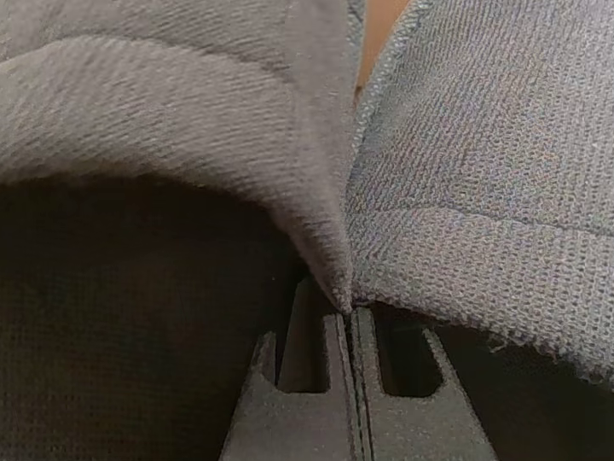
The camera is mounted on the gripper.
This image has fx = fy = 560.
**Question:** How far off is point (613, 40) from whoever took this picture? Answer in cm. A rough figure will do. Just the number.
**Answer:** 14

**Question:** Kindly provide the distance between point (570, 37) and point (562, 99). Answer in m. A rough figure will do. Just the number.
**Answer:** 0.02

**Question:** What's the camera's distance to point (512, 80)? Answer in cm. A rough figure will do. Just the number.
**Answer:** 13

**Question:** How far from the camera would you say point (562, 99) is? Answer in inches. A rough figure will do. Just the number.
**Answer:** 5

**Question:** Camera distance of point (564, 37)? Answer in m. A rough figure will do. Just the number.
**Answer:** 0.14

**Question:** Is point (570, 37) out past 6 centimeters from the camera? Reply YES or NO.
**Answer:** YES

